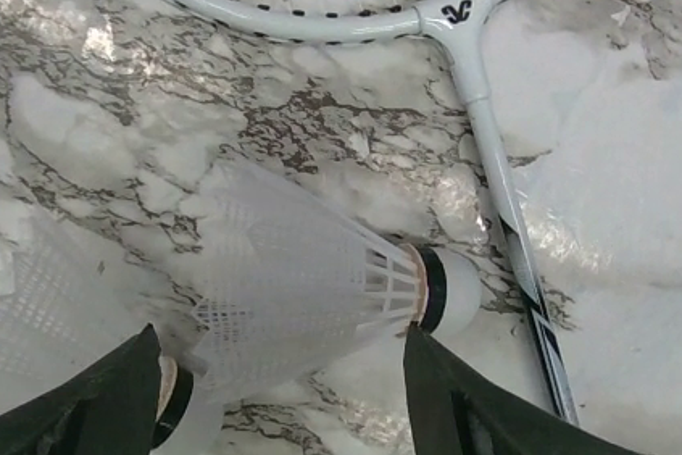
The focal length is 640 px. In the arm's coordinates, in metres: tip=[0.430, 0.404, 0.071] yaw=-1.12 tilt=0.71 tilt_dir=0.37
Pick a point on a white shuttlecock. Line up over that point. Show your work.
White shuttlecock: at (303, 286)
Going straight down, the gripper lands at: (274, 308)
Offset right in the picture ≈ 0.009 m
Offset up in the picture ≈ 0.007 m
Picture right, in the arm's axes = (cos(yaw), sin(yaw)) = (cos(-1.12), sin(-1.12)) = (0.436, -0.900)
Picture up, in the arm's axes = (-sin(yaw), cos(yaw)) = (0.900, 0.436)
Move = offset right × picture right + offset up × picture up = 0.009 × (0.436, -0.900) + 0.007 × (0.900, 0.436) = (0.010, -0.005) m
Target = tip + move = (0.430, 0.404) + (0.010, -0.005) = (0.440, 0.399) m
Length of the move = √(0.010² + (-0.005)²) = 0.011 m
Already lined up (within 0.02 m)? 0.011 < 0.02, so yes
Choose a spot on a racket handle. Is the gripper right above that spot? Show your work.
Racket handle: at (482, 116)
Going straight down, the gripper lands at: (274, 308)
Offset right in the picture ≈ 0.061 m
Offset up in the picture ≈ 0.056 m
Picture right, in the arm's axes = (cos(yaw), sin(yaw)) = (cos(-1.12), sin(-1.12)) = (0.436, -0.900)
Picture up, in the arm's axes = (-sin(yaw), cos(yaw)) = (0.900, 0.436)
Move = offset right × picture right + offset up × picture up = 0.061 × (0.436, -0.900) + 0.056 × (0.900, 0.436) = (0.077, -0.030) m
Target = tip + move = (0.430, 0.404) + (0.077, -0.030) = (0.507, 0.374) m
Length of the move = √(0.077² + (-0.030)²) = 0.083 m
Lined up (within 0.02 m)? 0.083 ≥ 0.02, so no
